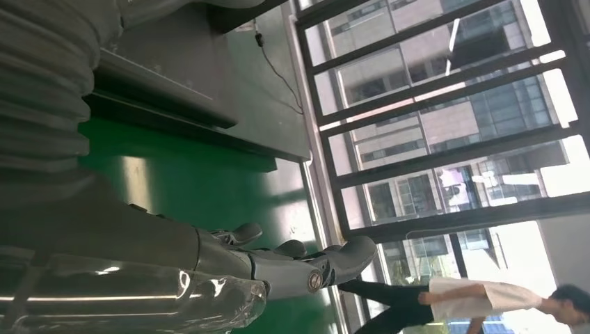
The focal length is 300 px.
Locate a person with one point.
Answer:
(459, 300)

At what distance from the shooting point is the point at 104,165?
0.343m
